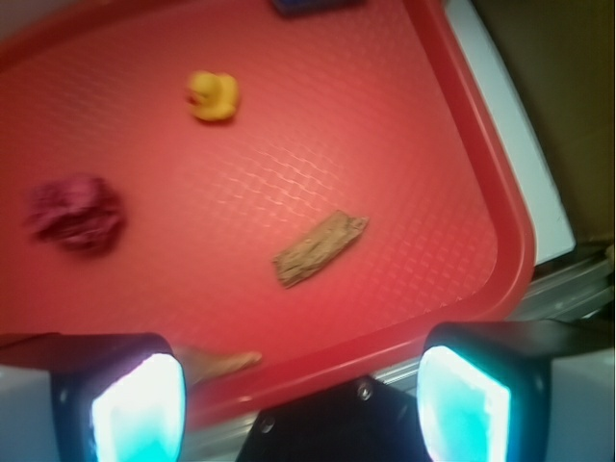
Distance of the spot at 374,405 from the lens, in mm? 175mm
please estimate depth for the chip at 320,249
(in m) 0.212m
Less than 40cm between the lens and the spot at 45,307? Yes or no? yes
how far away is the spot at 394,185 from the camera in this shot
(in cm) 22.3cm
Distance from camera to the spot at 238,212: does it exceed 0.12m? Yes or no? yes
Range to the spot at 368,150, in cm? 22.5cm
